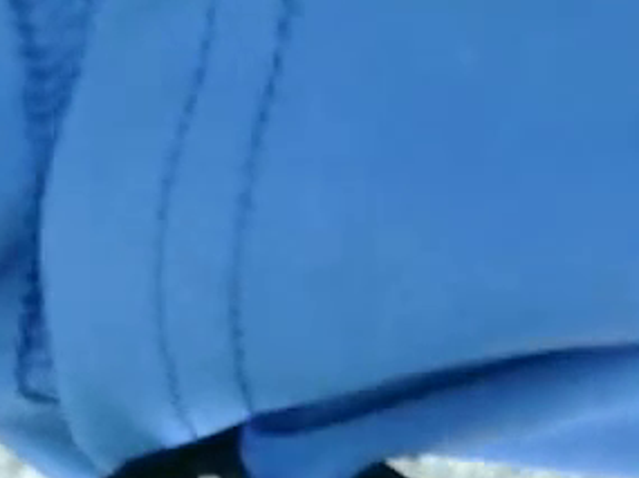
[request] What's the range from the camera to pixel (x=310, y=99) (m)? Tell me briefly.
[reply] Looks like 0.097 m.
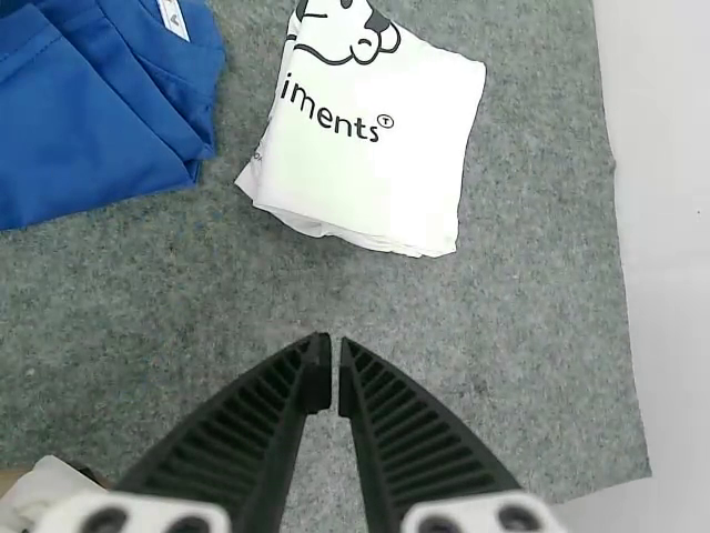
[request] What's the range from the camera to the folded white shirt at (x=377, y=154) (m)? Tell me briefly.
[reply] Looks like 0.326 m.
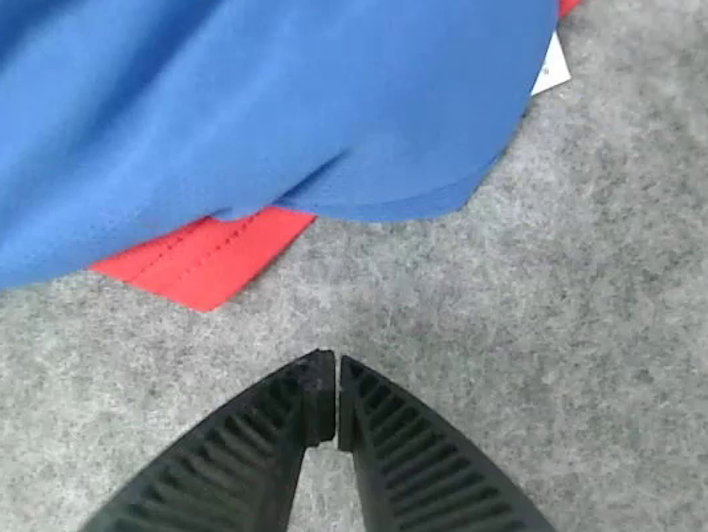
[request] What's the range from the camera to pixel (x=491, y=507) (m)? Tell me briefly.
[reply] Looks like 0.084 m.
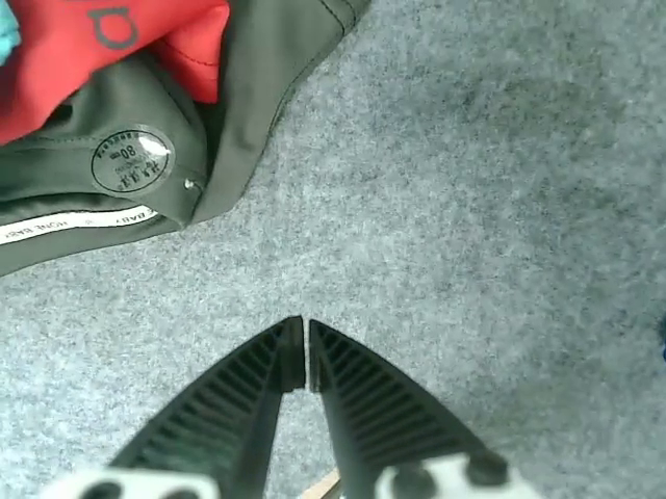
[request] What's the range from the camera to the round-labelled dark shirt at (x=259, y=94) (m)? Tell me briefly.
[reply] Looks like 0.188 m.
